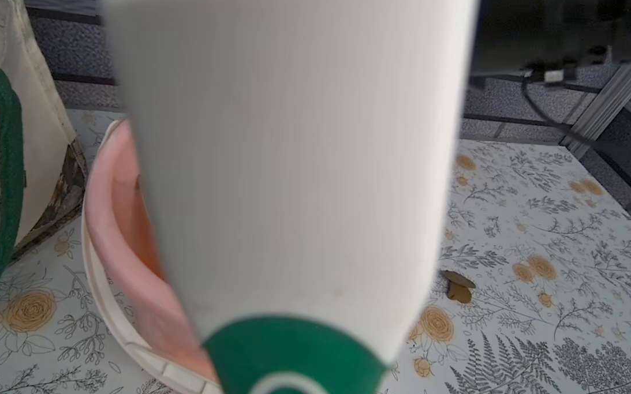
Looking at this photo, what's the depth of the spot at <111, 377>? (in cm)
About 32.6 cm
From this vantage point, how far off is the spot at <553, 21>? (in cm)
About 14.9 cm
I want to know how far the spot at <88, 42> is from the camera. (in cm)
About 48.6 cm
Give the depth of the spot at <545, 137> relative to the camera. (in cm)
About 87.5 cm
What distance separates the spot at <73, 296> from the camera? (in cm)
About 35.8 cm
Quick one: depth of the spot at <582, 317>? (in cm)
About 52.7 cm
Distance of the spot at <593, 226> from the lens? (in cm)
About 67.4 cm
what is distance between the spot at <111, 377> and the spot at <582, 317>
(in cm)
About 55.0 cm
